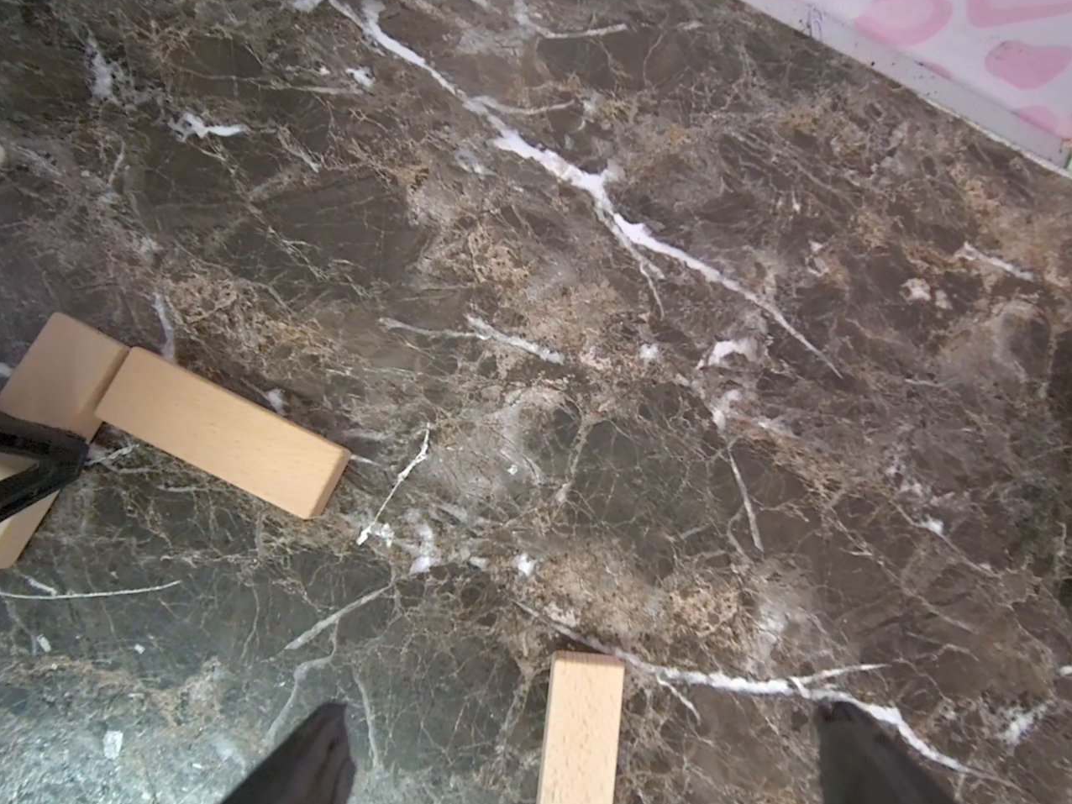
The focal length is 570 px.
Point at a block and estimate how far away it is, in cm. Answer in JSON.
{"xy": [161, 404], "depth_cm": 22.0}
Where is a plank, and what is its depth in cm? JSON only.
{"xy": [71, 362], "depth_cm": 21.7}
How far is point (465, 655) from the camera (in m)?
0.24
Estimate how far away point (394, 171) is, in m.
0.26
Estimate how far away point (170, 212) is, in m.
0.24
